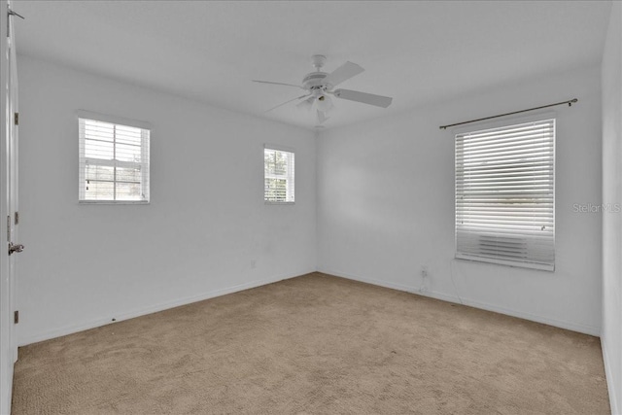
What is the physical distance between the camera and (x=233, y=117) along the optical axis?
446 cm

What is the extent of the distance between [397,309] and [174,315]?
256 cm

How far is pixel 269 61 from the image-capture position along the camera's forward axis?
291 cm

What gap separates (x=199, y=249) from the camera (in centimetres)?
411

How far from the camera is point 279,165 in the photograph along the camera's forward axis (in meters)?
5.14

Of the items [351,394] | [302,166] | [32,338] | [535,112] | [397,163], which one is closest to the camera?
[351,394]

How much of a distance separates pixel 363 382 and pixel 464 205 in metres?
2.57

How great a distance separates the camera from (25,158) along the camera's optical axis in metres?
2.83

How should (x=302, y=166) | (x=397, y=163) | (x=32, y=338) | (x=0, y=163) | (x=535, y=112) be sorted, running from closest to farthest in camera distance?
(x=0, y=163), (x=32, y=338), (x=535, y=112), (x=397, y=163), (x=302, y=166)

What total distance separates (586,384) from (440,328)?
1147 millimetres

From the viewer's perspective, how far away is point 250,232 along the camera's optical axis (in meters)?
4.68

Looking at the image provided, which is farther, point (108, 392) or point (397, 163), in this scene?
point (397, 163)

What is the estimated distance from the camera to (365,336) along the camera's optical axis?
2.99 m

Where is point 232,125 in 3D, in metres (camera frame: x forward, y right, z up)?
(4.45, -1.09, 1.14)

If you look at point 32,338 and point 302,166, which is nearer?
point 32,338

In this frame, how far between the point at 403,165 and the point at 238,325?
3009mm

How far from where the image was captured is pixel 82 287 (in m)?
3.15

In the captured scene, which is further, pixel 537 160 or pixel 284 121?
pixel 284 121

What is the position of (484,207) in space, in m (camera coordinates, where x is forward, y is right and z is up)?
(3.71, 2.03, 0.00)

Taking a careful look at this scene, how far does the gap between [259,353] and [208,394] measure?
617 mm

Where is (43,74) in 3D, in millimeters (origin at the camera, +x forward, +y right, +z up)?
(2914, -2457, 1222)

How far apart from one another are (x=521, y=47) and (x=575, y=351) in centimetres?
261

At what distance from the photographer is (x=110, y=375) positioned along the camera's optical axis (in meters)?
2.31
